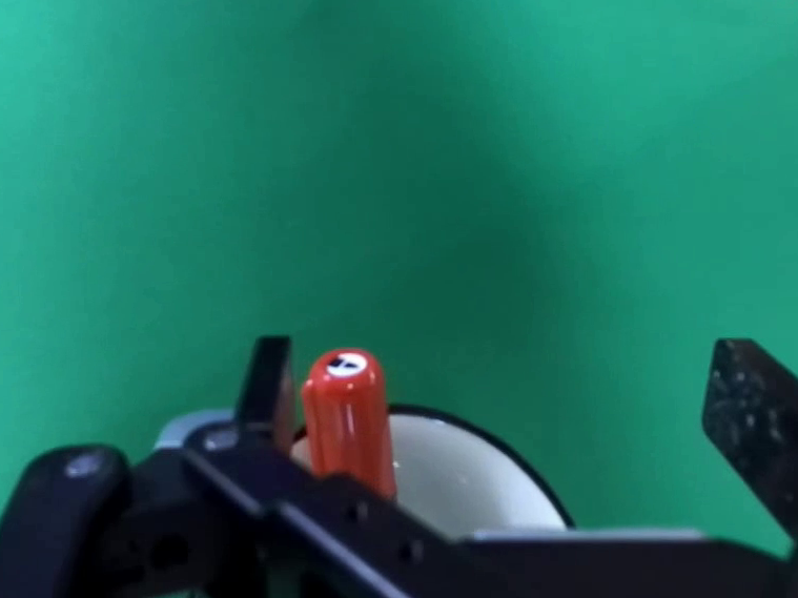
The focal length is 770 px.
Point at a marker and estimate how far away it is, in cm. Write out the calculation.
Pixel: (344, 404)
Edges: (307, 430), (388, 421)
Apparent size = √((388 − 307)² + (430 − 421)²) = 81 px
Physical size ≈ 1.8 cm
Distance = focal length × physical size / apparent size = 770 × 1.8 / 81 = 17.1 cm
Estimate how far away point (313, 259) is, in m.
0.29
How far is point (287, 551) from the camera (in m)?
0.09
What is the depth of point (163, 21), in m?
0.32
